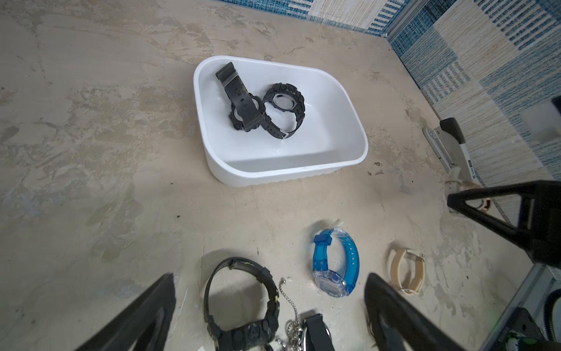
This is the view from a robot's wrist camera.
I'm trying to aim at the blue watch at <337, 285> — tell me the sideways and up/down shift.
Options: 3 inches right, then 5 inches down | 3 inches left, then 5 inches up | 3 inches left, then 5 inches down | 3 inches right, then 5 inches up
3 inches right, then 5 inches down
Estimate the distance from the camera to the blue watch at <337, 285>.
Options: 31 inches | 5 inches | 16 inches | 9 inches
9 inches
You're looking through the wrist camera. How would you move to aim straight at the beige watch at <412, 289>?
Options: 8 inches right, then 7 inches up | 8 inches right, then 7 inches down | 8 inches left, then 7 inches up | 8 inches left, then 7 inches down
8 inches right, then 7 inches down
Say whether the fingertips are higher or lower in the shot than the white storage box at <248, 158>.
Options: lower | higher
lower
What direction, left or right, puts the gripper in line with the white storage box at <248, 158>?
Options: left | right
left
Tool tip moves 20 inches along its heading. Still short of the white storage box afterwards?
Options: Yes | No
No
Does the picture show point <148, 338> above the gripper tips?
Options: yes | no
no
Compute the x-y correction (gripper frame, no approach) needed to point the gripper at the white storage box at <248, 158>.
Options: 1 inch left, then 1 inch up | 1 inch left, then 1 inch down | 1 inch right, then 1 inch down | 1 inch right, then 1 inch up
1 inch left, then 1 inch down
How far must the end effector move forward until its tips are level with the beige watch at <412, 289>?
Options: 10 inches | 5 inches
5 inches
